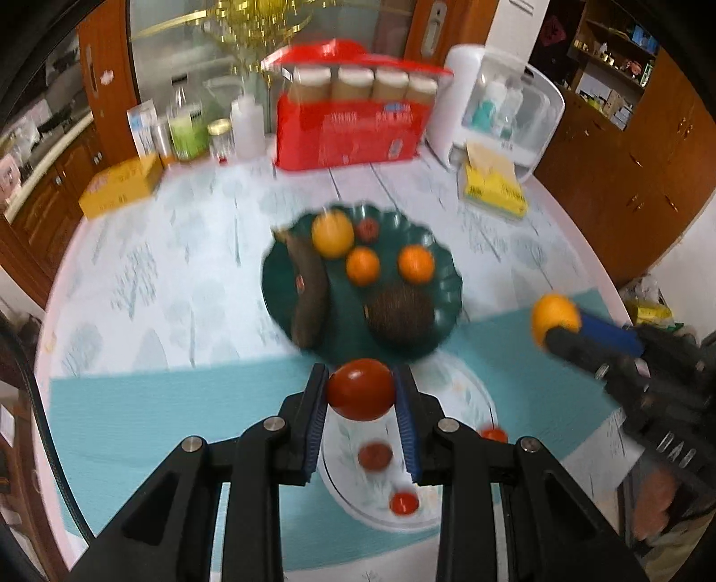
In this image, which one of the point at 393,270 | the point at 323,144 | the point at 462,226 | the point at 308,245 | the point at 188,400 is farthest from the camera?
the point at 462,226

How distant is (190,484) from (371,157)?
0.53 meters

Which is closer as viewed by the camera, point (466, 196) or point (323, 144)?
point (323, 144)

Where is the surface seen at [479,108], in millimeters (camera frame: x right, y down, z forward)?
(280, -445, 467)

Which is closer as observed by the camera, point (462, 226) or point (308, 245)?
point (308, 245)

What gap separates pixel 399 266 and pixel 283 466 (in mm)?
294

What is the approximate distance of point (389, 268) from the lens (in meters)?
0.35

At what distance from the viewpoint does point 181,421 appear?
22.6cm

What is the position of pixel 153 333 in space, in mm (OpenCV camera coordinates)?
(-246, 36, 267)

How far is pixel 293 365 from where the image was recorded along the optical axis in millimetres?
278

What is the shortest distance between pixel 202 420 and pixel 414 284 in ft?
0.97

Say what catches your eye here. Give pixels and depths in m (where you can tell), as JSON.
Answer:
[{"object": "yellow box", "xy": [121, 186]}, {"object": "dark green plate", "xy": [450, 287], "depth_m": 0.332}, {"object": "white patterned plate", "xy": [470, 394], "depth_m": 0.285}, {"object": "teal mat", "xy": [179, 403], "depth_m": 0.235}, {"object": "white container", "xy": [506, 112], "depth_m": 0.434}, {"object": "yellow packet", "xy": [495, 188], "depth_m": 0.424}]

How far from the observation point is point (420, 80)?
1.153 feet

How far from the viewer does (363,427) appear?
0.26 meters

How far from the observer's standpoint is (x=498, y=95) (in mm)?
415

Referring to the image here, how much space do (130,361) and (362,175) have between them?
46.8cm

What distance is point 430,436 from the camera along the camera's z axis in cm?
7.6

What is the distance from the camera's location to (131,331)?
261 mm
